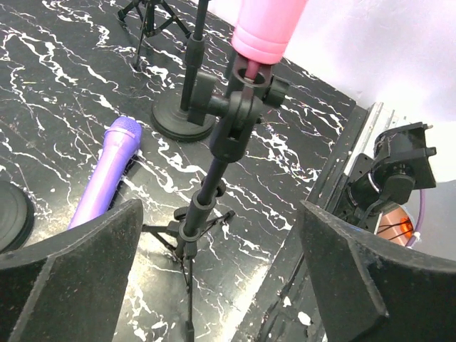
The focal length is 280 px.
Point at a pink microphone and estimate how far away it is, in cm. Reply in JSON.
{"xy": [266, 24], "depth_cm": 13.6}
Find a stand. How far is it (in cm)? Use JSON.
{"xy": [238, 110], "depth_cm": 13.5}
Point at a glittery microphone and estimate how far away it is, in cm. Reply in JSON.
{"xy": [122, 137], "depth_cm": 37.3}
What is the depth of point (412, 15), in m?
0.498
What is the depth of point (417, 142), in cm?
35.5
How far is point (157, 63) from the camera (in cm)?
53.3
